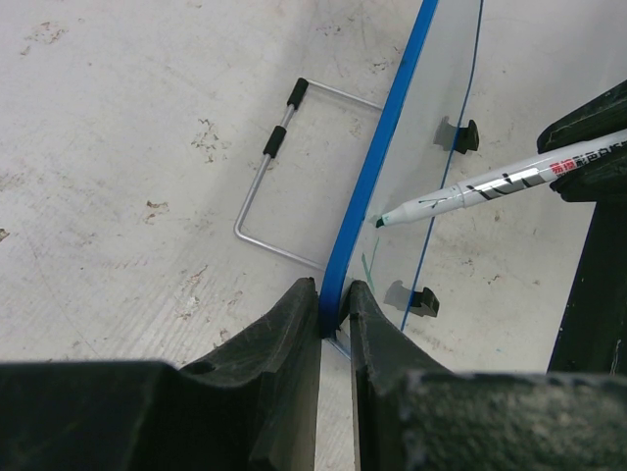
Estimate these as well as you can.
Between the marker at 493,186 and the spot at pixel 11,113, how far is it, in metres?
About 0.337 meters

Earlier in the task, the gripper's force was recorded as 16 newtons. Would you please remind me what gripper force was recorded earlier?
The recorded gripper force was 16 newtons.

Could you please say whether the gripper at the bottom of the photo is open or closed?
The gripper is closed on the edge of the board.

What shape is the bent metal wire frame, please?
Roughly rectangular.

What depth would a depth sensor at the camera report for the spot at pixel 11,113, in metres?
About 0.320 meters

distance camera the spot at pixel 487,138
In metres, please.
About 0.406 meters

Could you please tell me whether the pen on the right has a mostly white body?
Yes, mostly white.

How far is it from the spot at pixel 419,213 over to the spot at pixel 487,138, in metres?
About 0.300 meters

